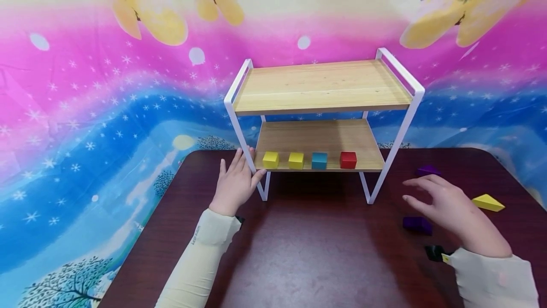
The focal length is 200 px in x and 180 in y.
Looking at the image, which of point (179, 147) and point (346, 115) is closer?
point (346, 115)

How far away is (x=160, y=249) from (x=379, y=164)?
568 mm

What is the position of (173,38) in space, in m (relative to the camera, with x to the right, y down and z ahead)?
(-0.202, -0.269, 0.421)

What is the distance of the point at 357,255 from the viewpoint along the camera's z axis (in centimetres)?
44.9

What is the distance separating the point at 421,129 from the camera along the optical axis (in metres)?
0.613

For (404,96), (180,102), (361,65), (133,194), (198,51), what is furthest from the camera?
(180,102)

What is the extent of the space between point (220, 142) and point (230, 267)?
437mm

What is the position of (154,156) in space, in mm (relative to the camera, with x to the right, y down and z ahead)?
(-346, 7, 603)

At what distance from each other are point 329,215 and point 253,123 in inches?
14.67

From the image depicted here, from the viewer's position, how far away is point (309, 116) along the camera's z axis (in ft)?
1.905

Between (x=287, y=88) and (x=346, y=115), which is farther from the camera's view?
(x=346, y=115)

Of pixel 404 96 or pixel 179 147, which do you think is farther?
pixel 179 147

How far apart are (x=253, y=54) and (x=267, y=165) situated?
0.906 feet

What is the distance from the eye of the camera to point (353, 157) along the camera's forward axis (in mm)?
416

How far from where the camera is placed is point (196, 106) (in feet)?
1.881

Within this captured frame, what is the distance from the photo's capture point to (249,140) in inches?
26.20

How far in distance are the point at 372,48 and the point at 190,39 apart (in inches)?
15.43

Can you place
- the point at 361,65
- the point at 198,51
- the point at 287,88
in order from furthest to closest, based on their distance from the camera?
the point at 198,51 → the point at 361,65 → the point at 287,88

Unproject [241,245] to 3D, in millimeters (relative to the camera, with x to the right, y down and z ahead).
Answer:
(-71, 249, 493)

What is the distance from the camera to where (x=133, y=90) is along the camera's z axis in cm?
54.0

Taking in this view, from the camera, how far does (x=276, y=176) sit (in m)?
0.625

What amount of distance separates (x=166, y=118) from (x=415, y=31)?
67.1cm

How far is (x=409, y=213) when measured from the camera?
0.498 meters
